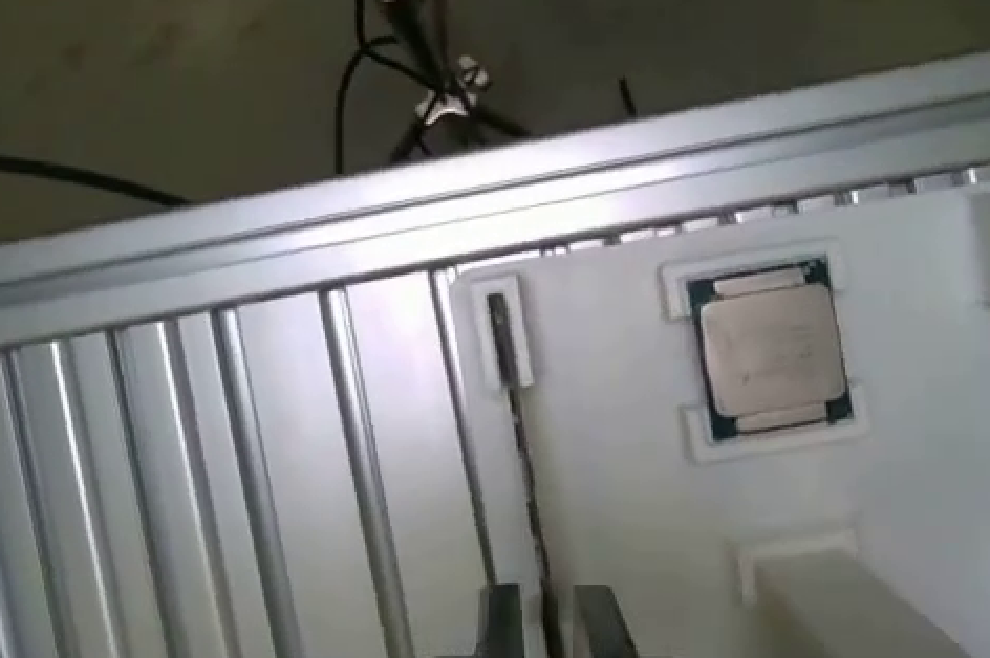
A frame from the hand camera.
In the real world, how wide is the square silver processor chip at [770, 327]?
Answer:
roughly 4.1 centimetres
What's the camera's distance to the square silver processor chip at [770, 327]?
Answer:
25.8 centimetres or so.
